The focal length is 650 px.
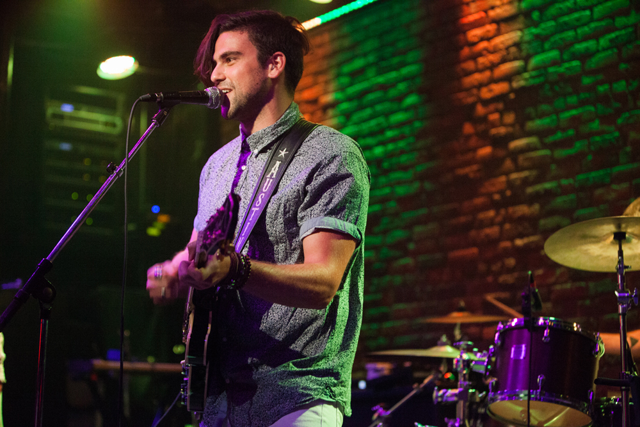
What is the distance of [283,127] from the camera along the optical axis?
2.07 metres

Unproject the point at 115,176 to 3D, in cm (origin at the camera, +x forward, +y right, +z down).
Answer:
(218, -68, -12)

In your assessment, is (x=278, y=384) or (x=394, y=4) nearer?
(x=278, y=384)

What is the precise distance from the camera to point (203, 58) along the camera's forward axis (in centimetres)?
233

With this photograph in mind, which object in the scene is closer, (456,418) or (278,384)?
(278,384)

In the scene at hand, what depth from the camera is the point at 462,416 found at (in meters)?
3.71

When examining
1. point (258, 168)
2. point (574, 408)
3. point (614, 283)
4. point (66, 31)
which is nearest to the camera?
point (258, 168)

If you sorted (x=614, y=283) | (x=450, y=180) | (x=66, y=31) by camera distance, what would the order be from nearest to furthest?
(x=614, y=283), (x=450, y=180), (x=66, y=31)

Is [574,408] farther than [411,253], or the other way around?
[411,253]

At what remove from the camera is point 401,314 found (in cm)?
464

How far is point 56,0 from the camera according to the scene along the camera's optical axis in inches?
212

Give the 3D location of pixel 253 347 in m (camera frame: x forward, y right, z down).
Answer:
(1.74, -0.18, 0.36)

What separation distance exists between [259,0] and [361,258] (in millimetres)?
4069

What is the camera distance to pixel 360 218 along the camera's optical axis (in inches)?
71.7

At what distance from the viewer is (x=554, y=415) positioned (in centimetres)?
328

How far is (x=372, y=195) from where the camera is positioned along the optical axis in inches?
194

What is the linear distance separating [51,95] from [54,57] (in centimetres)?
32

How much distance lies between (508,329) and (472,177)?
1399 mm

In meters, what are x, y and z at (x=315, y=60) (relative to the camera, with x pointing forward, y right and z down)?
(5.44, -0.03, -1.27)

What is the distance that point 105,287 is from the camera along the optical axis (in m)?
5.57

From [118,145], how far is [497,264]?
3652 mm

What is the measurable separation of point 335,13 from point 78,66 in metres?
2.36

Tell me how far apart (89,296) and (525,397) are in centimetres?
378
